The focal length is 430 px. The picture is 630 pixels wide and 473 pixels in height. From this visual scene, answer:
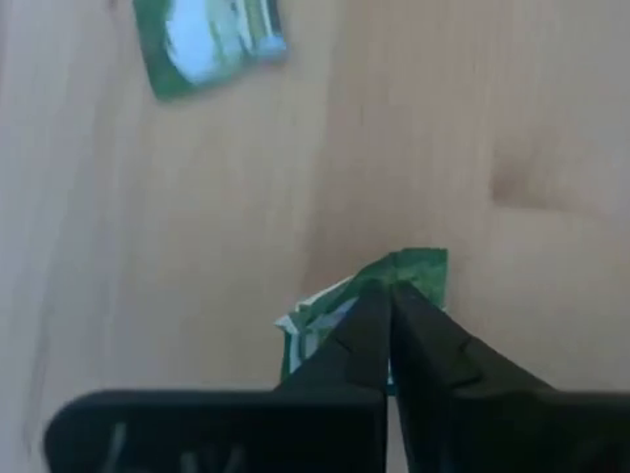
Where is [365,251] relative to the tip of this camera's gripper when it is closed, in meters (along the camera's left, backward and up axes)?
(0.005, -0.003, 0.014)

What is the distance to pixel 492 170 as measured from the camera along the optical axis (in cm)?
10.9

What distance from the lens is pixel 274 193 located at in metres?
0.114

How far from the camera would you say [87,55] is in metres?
0.121

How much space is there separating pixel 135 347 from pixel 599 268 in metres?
0.125

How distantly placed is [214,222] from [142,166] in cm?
2.5

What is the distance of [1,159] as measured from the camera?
122 millimetres

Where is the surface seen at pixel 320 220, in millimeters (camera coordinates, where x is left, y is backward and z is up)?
(-2, -113, 4)

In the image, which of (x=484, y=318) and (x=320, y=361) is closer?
(x=320, y=361)

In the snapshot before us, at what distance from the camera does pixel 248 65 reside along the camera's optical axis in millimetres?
116

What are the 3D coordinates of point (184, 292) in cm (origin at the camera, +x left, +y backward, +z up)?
(3.5, -11.6, -1.5)

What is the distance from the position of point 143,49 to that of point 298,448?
4.58 inches

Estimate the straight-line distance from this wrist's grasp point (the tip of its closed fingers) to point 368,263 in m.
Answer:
0.012

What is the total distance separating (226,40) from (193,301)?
71mm

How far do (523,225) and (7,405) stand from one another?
0.482 ft

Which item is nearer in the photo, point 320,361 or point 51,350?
point 320,361

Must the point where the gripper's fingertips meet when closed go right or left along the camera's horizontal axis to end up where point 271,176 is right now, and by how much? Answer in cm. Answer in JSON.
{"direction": "left", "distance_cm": 3.0}

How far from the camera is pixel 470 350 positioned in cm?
6.5

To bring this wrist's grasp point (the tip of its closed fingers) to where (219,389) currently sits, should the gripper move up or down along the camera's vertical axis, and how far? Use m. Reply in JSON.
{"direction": "down", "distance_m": 0.022}

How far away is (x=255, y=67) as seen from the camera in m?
0.116

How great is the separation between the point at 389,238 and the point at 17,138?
0.348 feet

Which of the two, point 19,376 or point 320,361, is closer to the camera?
point 320,361

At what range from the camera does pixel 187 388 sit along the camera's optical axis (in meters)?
0.115

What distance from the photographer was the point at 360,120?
0.113m

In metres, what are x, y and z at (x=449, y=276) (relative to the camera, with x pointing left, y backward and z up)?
(-0.036, -0.109, -0.011)
